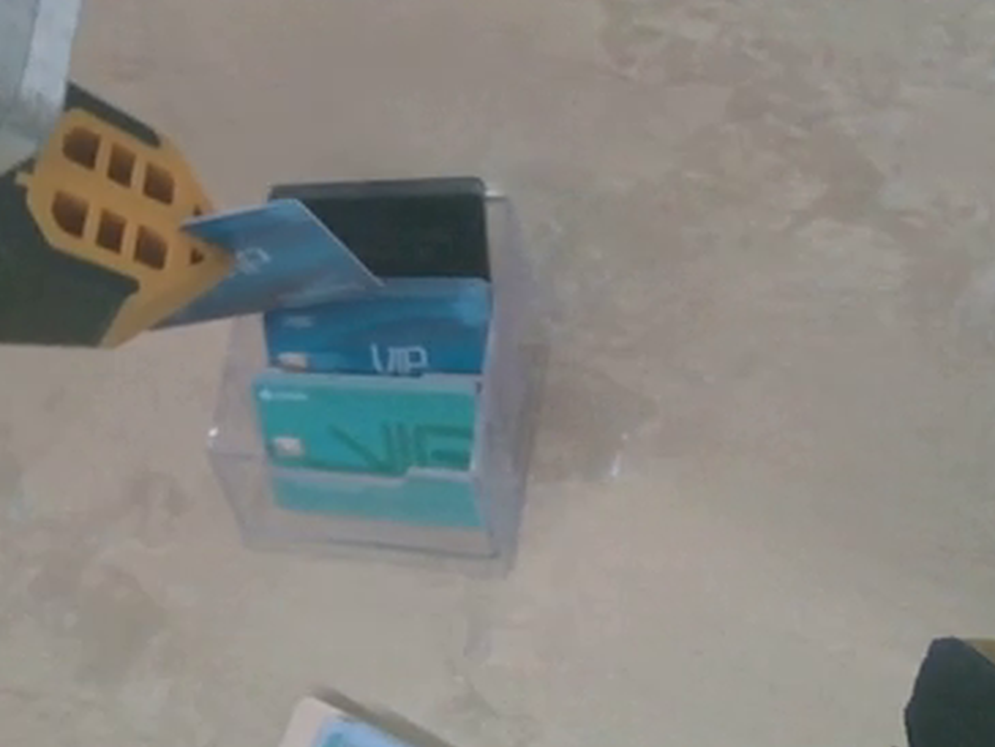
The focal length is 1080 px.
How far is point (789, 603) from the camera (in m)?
0.333
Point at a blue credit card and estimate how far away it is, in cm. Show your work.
Pixel: (410, 328)
Edge pixels: (377, 290), (377, 374)
Size in pixels = 374 - 290 = 84 px
Real size ~ 3.1 cm
Distance from the camera = focal length * real size / size in pixels = 1080 * 3.1 / 84 = 39.9 cm
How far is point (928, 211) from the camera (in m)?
0.389
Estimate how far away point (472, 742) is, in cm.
34.6
